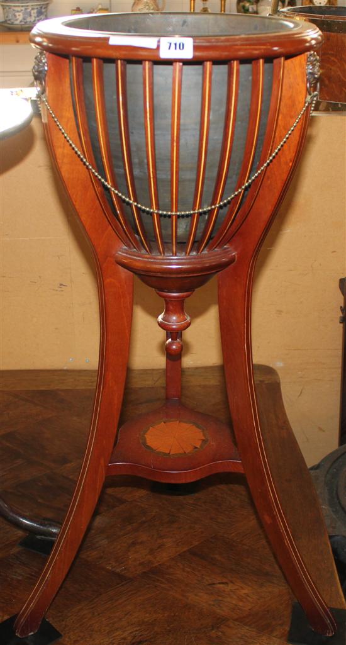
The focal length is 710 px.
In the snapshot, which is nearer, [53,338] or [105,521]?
[105,521]

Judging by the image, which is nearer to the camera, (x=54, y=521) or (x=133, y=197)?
(x=133, y=197)

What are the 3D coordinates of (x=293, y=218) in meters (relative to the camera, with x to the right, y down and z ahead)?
(0.32, -0.28, 1.91)

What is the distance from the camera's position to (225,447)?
4.11ft

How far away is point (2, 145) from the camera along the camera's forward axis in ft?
5.88

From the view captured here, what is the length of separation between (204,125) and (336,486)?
42.7 inches

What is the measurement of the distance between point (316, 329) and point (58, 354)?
735 millimetres

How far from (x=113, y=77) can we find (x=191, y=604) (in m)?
0.84

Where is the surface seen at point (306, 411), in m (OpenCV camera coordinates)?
(0.39, 0.26, 2.11)

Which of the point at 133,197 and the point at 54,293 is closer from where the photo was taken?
the point at 133,197

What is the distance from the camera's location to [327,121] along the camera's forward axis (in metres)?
1.81

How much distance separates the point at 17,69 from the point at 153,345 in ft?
8.37

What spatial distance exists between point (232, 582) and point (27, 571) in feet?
1.19

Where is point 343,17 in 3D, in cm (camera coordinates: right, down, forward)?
(33, -58, 136)

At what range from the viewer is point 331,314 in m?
2.02

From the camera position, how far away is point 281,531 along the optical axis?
1123 mm

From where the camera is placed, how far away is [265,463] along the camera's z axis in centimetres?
113

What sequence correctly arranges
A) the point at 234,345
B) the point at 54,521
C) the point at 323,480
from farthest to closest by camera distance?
the point at 323,480 → the point at 54,521 → the point at 234,345

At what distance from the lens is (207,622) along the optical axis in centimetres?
117

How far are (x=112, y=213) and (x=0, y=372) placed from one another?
42.2 inches

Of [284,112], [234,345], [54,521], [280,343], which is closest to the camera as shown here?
[284,112]

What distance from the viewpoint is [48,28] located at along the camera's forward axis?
3.06ft

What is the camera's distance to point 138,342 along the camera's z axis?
2.00m
